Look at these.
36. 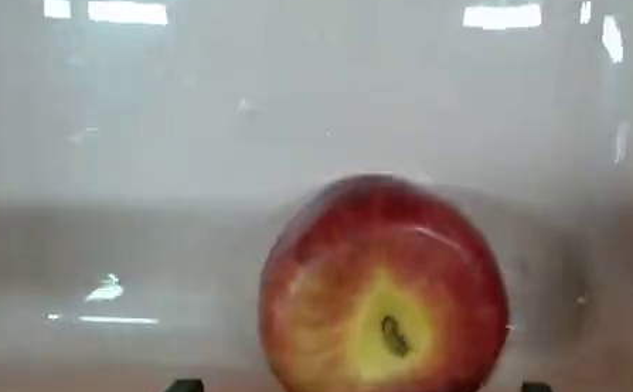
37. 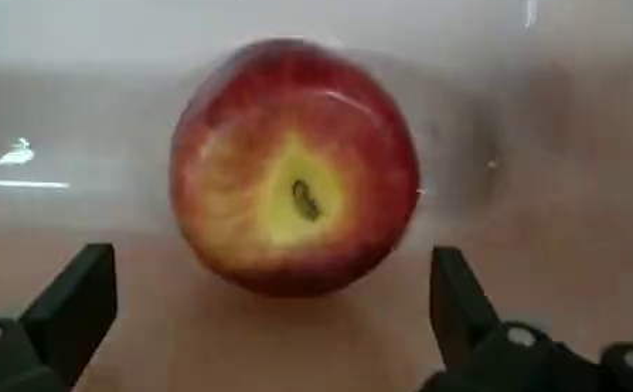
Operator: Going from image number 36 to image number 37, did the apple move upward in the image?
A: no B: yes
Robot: B
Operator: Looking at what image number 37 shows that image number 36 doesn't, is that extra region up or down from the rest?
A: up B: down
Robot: B
